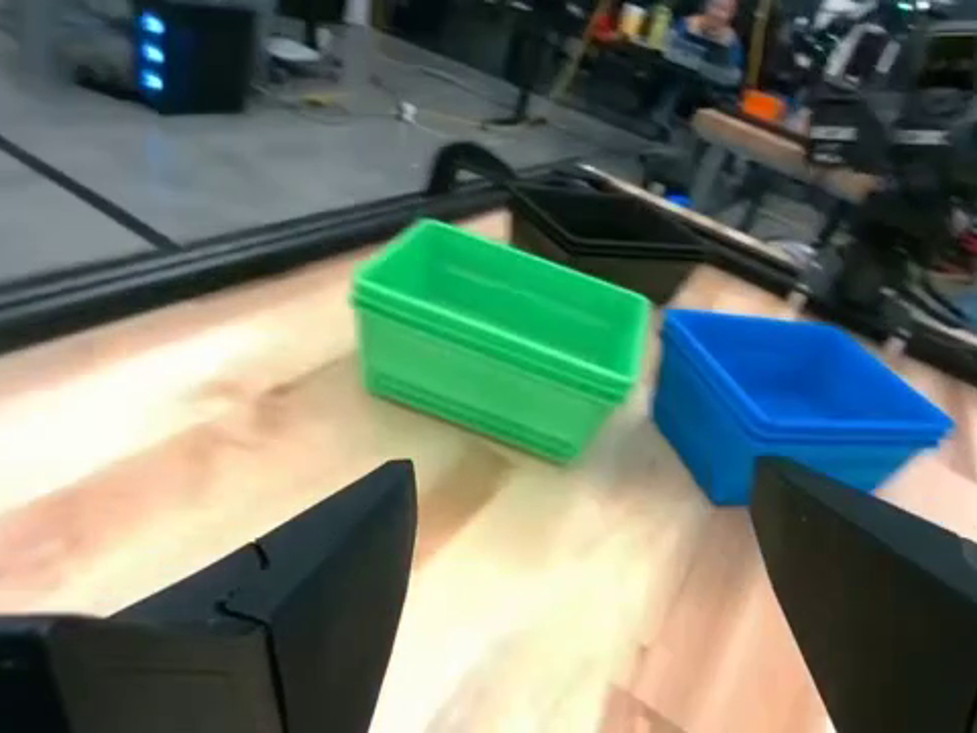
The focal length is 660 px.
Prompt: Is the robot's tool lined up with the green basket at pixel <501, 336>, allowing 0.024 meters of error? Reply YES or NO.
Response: NO.

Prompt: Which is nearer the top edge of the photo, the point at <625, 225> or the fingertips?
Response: The point at <625, 225>.

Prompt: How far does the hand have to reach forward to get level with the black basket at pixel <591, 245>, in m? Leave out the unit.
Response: 0.409

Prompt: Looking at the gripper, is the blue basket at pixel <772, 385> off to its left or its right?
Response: right

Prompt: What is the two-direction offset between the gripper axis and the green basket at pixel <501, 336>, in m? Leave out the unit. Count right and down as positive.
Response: [-0.022, 0.038]

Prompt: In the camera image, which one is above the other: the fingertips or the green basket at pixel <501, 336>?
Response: The green basket at pixel <501, 336>.

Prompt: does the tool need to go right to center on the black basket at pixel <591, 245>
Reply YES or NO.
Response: YES.

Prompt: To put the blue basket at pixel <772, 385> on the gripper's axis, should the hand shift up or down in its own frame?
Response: down

